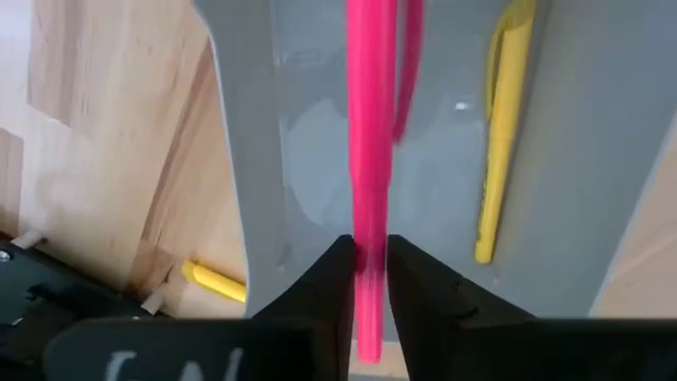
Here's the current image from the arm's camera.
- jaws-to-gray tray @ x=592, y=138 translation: right by 11.8 cm / up by 2.3 cm / forward by 7.6 cm
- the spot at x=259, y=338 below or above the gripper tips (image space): below
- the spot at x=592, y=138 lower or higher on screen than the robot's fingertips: higher
